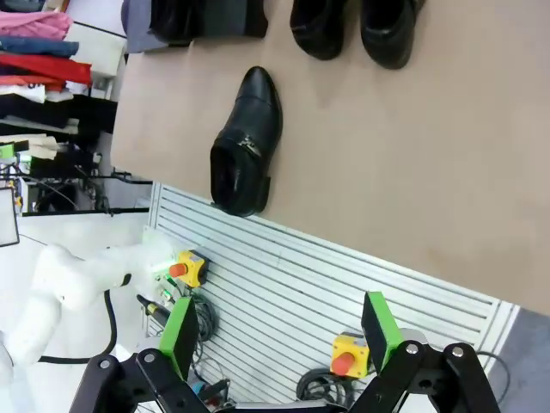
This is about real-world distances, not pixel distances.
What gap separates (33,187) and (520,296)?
3.86m

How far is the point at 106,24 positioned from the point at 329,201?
147.21 inches

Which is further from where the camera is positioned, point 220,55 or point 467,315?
point 220,55

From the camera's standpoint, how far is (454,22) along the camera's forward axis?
362mm

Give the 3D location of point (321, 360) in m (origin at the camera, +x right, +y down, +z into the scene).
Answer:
(0.110, 0.349, 0.674)

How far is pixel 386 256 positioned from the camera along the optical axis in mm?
460

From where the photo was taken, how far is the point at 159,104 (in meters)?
0.74

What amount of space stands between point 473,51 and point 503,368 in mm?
580

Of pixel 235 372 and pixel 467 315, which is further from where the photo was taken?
pixel 235 372

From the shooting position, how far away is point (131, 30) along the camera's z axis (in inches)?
27.42

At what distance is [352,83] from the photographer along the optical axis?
0.47 m

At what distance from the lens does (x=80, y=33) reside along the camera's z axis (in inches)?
80.50

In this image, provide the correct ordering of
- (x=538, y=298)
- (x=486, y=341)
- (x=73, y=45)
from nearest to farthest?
(x=538, y=298)
(x=486, y=341)
(x=73, y=45)

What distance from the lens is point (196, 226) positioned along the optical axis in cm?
87.9

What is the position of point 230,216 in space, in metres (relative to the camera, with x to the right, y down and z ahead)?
(-0.115, 0.010, 0.805)

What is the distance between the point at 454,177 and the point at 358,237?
175 mm

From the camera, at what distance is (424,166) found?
41.7 cm

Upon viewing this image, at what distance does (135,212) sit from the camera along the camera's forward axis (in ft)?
3.95

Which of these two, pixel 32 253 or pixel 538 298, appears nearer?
pixel 538 298

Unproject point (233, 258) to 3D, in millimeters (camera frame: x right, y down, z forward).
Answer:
(-109, 120, 806)

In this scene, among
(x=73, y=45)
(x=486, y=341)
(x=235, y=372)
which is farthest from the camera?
(x=73, y=45)

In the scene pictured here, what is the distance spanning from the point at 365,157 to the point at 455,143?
0.14 m

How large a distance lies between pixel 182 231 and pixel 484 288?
0.80 m
